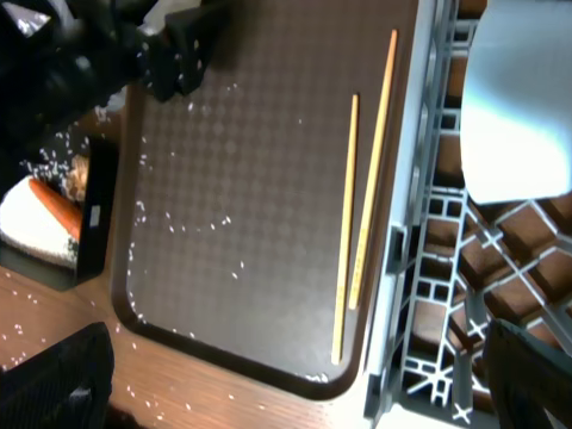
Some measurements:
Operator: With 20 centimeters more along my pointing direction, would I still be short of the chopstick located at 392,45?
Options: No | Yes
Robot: Yes
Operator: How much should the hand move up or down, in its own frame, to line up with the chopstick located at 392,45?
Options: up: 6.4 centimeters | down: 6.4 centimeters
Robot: up: 6.4 centimeters
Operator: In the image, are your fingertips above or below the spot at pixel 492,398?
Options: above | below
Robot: above
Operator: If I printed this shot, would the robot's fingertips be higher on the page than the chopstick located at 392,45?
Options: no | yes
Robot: no
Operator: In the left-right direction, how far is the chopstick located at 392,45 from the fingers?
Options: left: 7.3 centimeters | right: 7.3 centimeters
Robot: right: 7.3 centimeters
